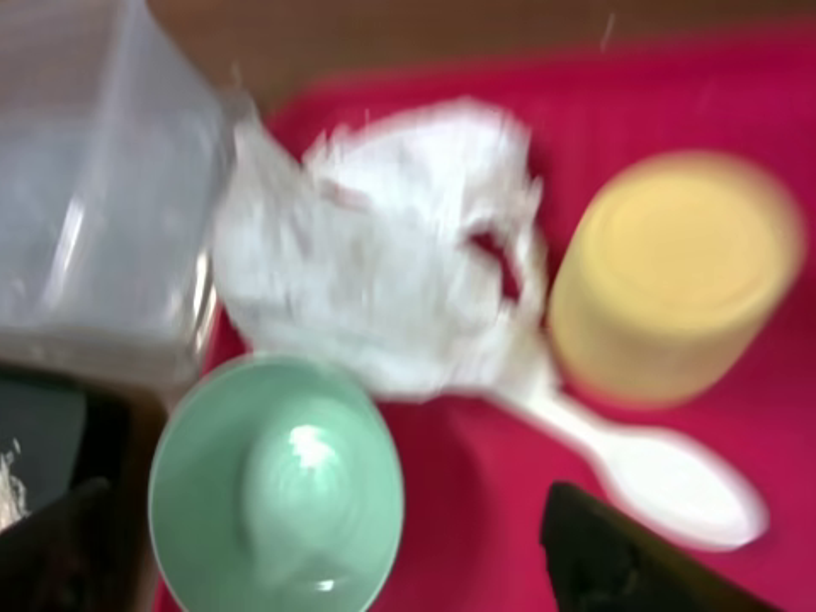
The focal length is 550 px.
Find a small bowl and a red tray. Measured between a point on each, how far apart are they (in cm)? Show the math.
Small bowl: pixel (276, 476), depth ~ 27.5 cm
Red tray: pixel (764, 94), depth ~ 23.9 cm
Difference across the image ~ 28.1 cm
Depth difference = 27.5 - 23.9 = 3.6 cm
Straight-line distance = sqrt(difference across the image**2 + depth difference**2) = sqrt(28.1**2 + 3.6**2) = 28.3 cm
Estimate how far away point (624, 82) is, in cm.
26.2
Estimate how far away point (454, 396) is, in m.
0.256
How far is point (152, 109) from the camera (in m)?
0.280
